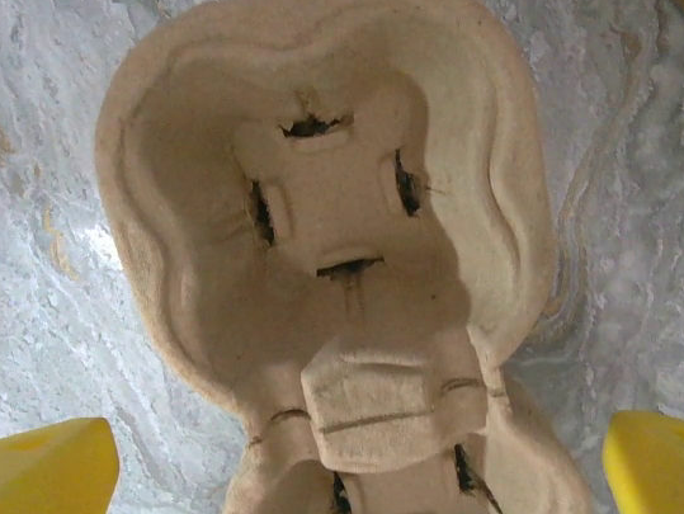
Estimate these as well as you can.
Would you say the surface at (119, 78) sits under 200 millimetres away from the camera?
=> yes
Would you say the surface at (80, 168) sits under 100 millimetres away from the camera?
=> no
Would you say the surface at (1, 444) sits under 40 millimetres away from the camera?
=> no
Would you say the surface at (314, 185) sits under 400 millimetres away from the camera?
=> yes
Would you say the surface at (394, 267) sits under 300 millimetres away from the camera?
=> yes
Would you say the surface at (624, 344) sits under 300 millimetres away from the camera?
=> yes
